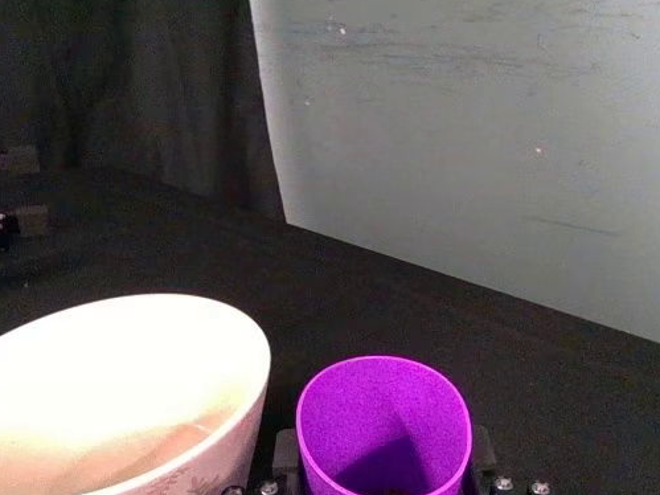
- distance from camera to pixel [324, 241]? Answer in a sentence.
- The distance between the camera and pixel [324, 241] comes out to 50.4 cm.
- I'd like the distance from the camera to pixel [356, 84]. Answer in a sentence.
- From the viewpoint of this photo, pixel [356, 84] is 80.2 cm away.
- Along the optical axis, what's the offset from pixel [445, 441] to pixel [639, 355]? Answer in a sentence.
- Measured from the camera, pixel [639, 355] sits behind pixel [445, 441] by 16.9 cm.
- Along the viewing direction, how far away is pixel [86, 400]? Answer in a sentence.
- From the viewpoint of this photo, pixel [86, 400] is 26.1 cm away.
- Which is the more distant of pixel [180, 56] and pixel [279, 268]? Answer in a sentence.
- Seen from the camera, of pixel [180, 56] and pixel [279, 268] the further one is pixel [180, 56].
- dist pixel [279, 268] to pixel [639, 355]? Answer in a sentence.
- The Euclidean distance from pixel [279, 268] to pixel [639, 355] measures 28.6 cm.
- What distance separates pixel [324, 241] from pixel [180, 56]? Answer in a sentence.
- The distance of pixel [324, 241] from pixel [180, 56] is about 52.2 cm.
